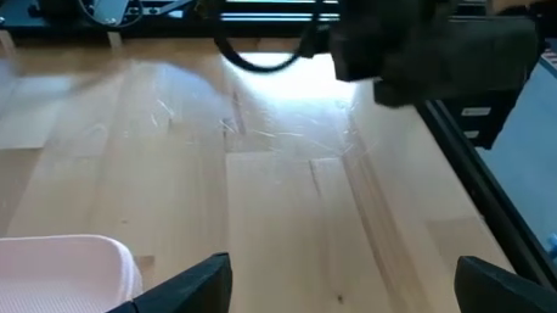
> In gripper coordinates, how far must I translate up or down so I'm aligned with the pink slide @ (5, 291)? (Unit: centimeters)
Move the gripper 6.8 cm down.
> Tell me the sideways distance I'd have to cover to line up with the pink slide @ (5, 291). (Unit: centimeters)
Roughly 18.4 cm to the left.
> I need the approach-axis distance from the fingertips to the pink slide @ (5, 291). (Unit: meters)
0.098 m.
